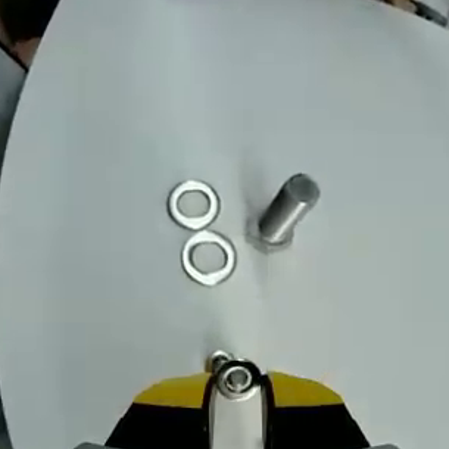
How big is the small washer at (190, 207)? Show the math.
Physical size ~ 3.5 cm
Opposite edges: (176, 222), (211, 187)
Size in the image = sqrt((211 - 176)**2 + (222 - 187)**2) = 49 px
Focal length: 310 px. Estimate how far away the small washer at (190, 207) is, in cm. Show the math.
Depth = focal length * physical size / size in the image = 310 * 3.5 / 49 = 22.1 cm
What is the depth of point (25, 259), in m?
0.183
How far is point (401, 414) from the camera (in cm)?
18.5
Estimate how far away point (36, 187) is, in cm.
20.1
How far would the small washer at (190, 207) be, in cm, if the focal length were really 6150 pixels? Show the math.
Depth = focal length * physical size / size in the image = 6150 * 3.5 / 49 = 439.3 cm
